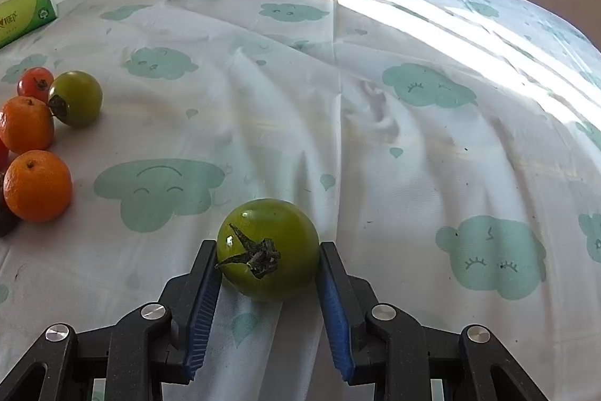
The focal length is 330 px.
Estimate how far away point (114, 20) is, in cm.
29.7
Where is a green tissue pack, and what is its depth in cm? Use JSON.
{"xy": [16, 6], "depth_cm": 28.7}
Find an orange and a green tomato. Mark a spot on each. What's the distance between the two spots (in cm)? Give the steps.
Orange: pixel (37, 183), depth ≈ 12.6 cm
Green tomato: pixel (266, 250), depth ≈ 10.1 cm
Difference in the image plane ≈ 11.0 cm
Depth difference = 12.6 − 10.1 = 2.5 cm
Total distance = √(difference in the image plane² + depth difference²) = √(11.0² + 2.5²) = 11.3 cm
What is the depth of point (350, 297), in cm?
8.4
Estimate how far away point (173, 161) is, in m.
0.166
